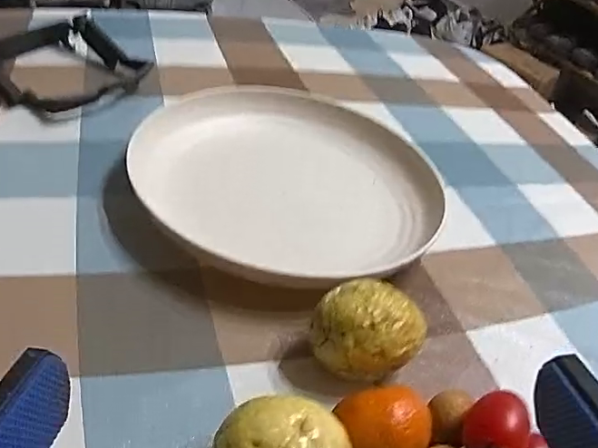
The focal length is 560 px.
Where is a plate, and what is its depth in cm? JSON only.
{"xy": [277, 186], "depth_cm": 41.2}
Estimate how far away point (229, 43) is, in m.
0.638
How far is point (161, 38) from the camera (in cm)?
61.4
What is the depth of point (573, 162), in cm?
56.6
